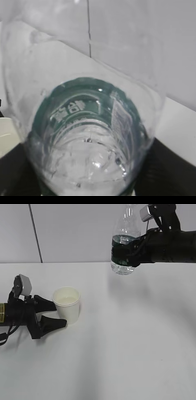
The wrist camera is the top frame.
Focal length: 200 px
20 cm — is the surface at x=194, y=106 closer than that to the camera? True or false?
False.
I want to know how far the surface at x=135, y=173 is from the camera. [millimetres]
I'd say 104 mm.
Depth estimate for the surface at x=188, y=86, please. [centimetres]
Its depth is about 36.7 cm.
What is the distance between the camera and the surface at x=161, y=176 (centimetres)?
Looks like 7.1 cm.
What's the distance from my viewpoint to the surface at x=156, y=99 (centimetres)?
Approximately 38.5 cm.
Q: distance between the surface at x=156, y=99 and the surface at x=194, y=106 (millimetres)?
Around 70 mm.
